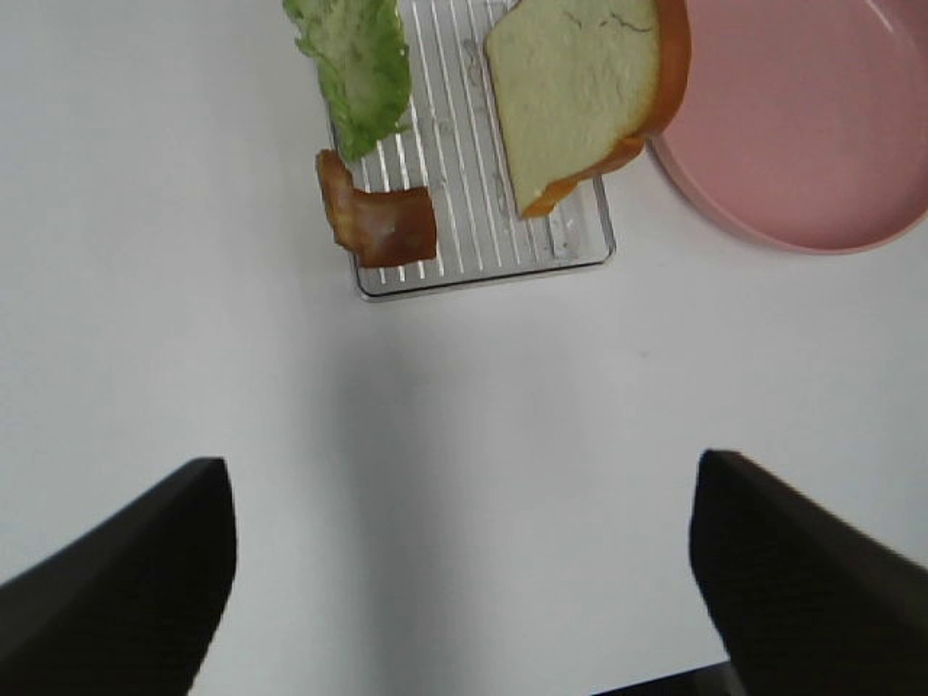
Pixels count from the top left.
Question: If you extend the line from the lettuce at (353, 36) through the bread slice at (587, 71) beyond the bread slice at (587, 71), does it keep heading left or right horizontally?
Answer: right

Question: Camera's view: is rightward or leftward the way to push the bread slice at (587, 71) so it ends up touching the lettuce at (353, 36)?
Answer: leftward

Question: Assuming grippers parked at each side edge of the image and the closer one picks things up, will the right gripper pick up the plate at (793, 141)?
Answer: yes

